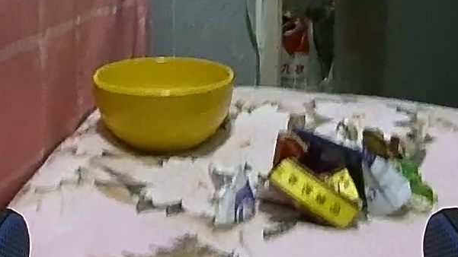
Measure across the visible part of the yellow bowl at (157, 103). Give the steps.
Real size ≈ 12.0 cm
Edges: (97, 105), (229, 105)
Size in pixels = 229 − 97 = 132 px
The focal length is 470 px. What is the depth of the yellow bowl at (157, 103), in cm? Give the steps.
Depth = focal length × real size / size in pixels = 470 × 12.0 / 132 = 42.7 cm
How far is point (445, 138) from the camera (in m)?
0.40
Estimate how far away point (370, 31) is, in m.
1.34
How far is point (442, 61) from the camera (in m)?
1.24
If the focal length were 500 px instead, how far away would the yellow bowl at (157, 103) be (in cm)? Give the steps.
Depth = focal length × real size / size in pixels = 500 × 12.0 / 132 = 45.5 cm
